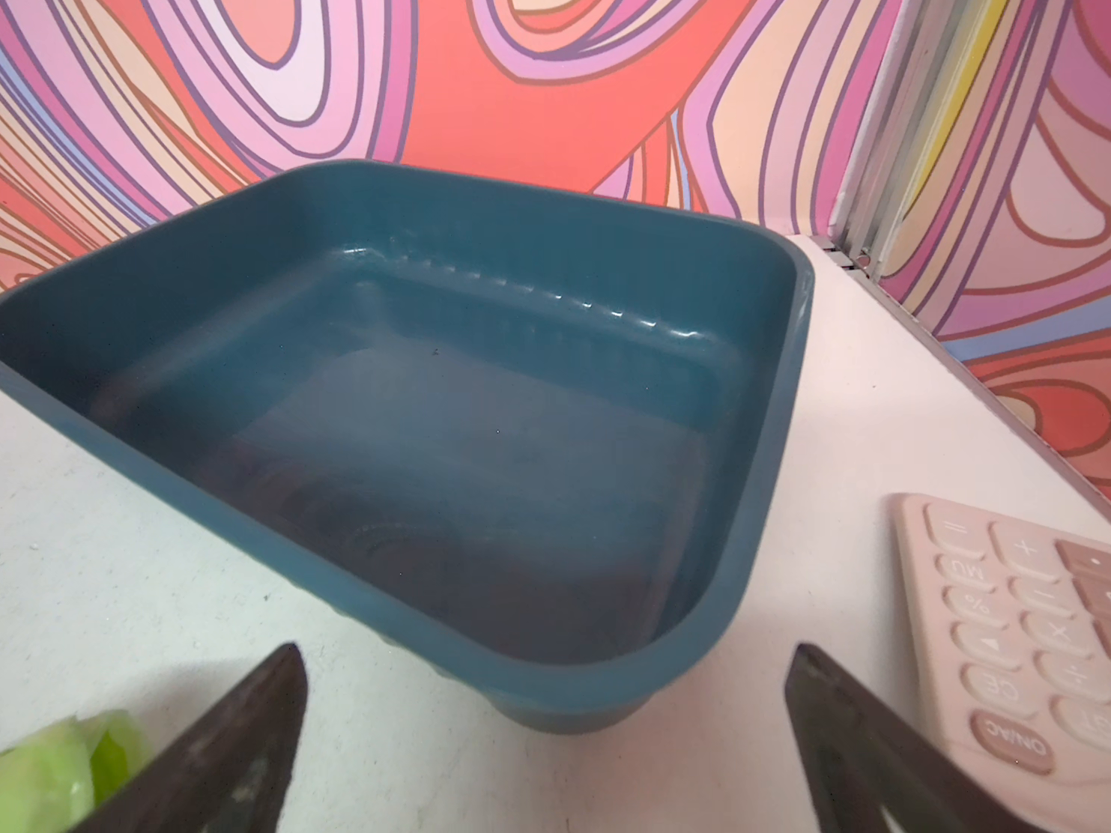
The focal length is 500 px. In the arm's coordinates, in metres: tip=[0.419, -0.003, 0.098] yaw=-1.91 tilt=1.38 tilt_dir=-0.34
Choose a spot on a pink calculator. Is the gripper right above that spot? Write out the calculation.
Pink calculator: at (1109, 637)
Going straight down, the gripper lands at: (547, 715)
Error right in the image ≈ 0.177 m
Error up in the image ≈ 0.038 m
Image right, in the arm's axes = (cos(yaw), sin(yaw)) = (cos(-1.91), sin(-1.91)) = (-0.333, -0.943)
Image up, in the arm's axes = (-sin(yaw), cos(yaw)) = (0.943, -0.333)
Move = error right * image right + error up * image up = 0.177 * (-0.333, -0.943) + 0.038 * (0.943, -0.333) = (-0.023, -0.180) m
Goal = tip + move = (0.419, -0.003) + (-0.023, -0.180) = (0.396, -0.183) m
Length of the move = sqrt((-0.023)^2 + (-0.180)^2) = 0.181 m
Lined up (within 0.02 m)? 0.181 >= 0.02, so no
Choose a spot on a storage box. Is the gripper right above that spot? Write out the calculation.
Storage box: at (471, 467)
Going straight down, the gripper lands at: (547, 715)
Error right in the image ≈ -0.038 m
Error up in the image ≈ 0.128 m
Image right, in the arm's axes = (cos(yaw), sin(yaw)) = (cos(-1.91), sin(-1.91)) = (-0.333, -0.943)
Image up, in the arm's axes = (-sin(yaw), cos(yaw)) = (0.943, -0.333)
Move = error right * image right + error up * image up = -0.038 * (-0.333, -0.943) + 0.128 * (0.943, -0.333) = (0.133, -0.007) m
Goal = tip + move = (0.419, -0.003) + (0.133, -0.007) = (0.552, -0.010) m
Length of the move = sqrt(0.133^2 + (-0.007)^2) = 0.133 m
Lined up (within 0.02 m)? 0.133 >= 0.02, so no
